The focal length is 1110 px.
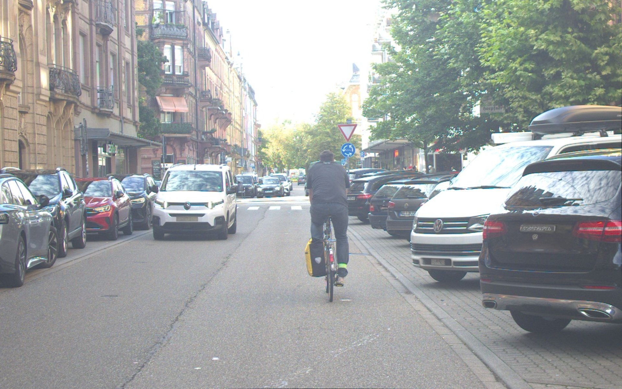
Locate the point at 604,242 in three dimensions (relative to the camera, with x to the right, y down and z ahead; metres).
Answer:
(2.28, 0.40, 8.56)

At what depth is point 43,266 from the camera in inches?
647

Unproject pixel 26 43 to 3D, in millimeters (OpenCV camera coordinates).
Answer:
(-8245, -4252, 32401)

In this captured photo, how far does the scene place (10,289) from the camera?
46.8 feet

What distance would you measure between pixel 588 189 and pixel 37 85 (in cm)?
2835

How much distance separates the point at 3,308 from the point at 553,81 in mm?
23346

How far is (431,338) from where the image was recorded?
1037 cm

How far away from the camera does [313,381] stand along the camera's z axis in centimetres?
825

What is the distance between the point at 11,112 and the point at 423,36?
19918 millimetres

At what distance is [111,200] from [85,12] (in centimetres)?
1695

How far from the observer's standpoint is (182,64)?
79.3 meters

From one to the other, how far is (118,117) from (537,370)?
4135 cm

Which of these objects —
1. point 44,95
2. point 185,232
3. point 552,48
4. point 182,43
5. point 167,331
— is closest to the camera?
point 167,331

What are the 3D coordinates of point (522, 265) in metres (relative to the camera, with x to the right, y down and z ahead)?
(1.76, 0.61, 9.16)

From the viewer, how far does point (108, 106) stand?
157 feet

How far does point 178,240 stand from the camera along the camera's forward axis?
2648 cm

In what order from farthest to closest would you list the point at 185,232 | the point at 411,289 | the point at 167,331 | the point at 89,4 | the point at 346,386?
the point at 89,4 > the point at 185,232 > the point at 411,289 > the point at 167,331 > the point at 346,386

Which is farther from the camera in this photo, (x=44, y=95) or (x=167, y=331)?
(x=44, y=95)

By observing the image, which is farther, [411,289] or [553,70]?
[553,70]

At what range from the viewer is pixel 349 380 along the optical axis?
832 centimetres

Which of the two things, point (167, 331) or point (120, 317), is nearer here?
point (167, 331)

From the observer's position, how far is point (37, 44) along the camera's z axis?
34.8 metres

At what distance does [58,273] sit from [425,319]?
768cm
